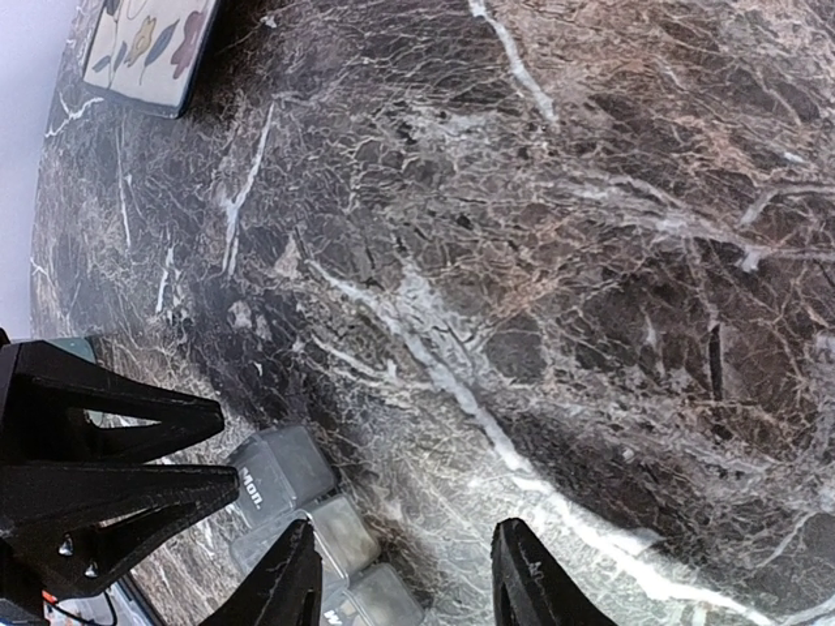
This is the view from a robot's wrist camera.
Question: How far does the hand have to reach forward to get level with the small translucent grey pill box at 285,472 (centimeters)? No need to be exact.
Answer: Approximately 3cm.

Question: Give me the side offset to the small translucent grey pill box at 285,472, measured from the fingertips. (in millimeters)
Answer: Left 38mm.

